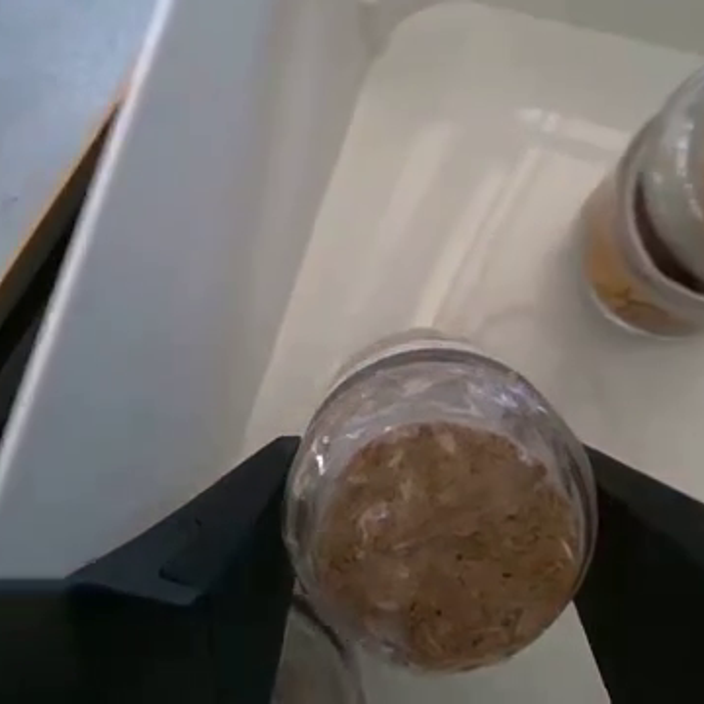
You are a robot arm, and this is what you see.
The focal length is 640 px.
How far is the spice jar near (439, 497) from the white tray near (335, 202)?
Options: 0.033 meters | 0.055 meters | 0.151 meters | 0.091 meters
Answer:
0.091 meters
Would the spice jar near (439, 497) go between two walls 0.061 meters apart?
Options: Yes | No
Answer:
Yes
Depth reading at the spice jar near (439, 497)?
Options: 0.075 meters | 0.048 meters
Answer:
0.075 meters
